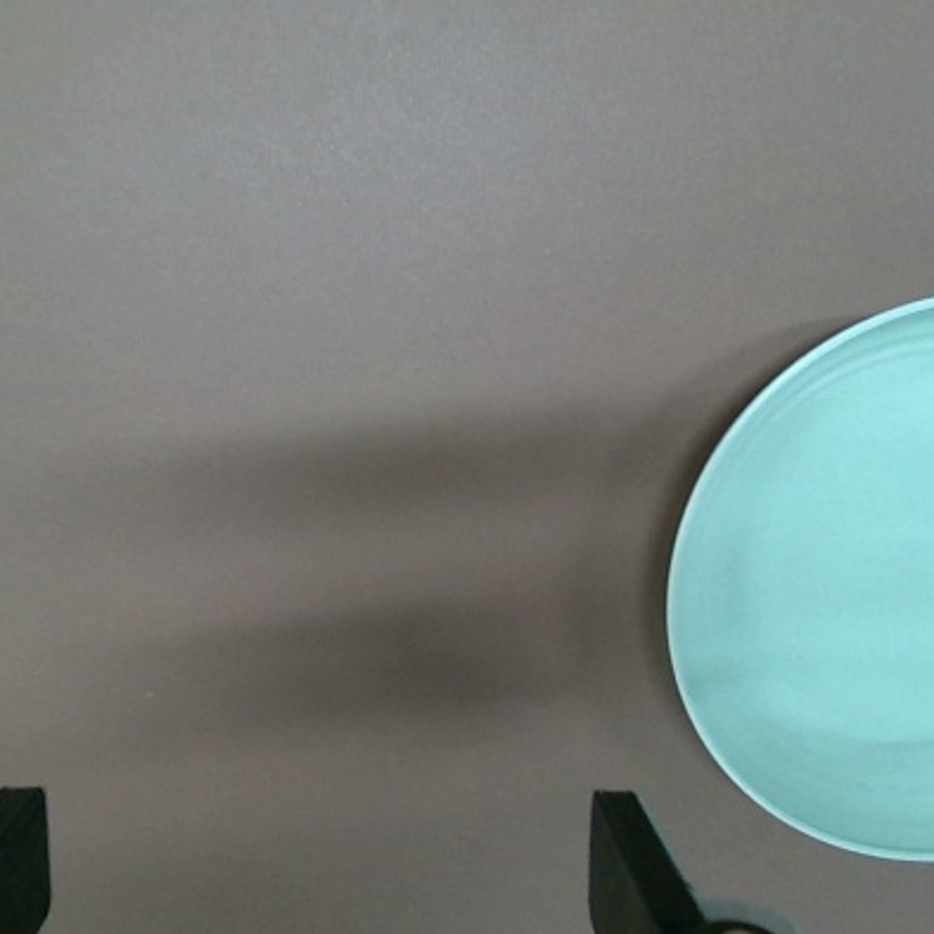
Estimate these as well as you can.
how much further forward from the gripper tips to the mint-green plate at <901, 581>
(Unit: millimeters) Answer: Roughly 159 mm
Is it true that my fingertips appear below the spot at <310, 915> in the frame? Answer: No
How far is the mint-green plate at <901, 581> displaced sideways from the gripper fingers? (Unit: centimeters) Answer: Right: 19.4 cm
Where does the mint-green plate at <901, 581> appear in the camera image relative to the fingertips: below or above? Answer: Above
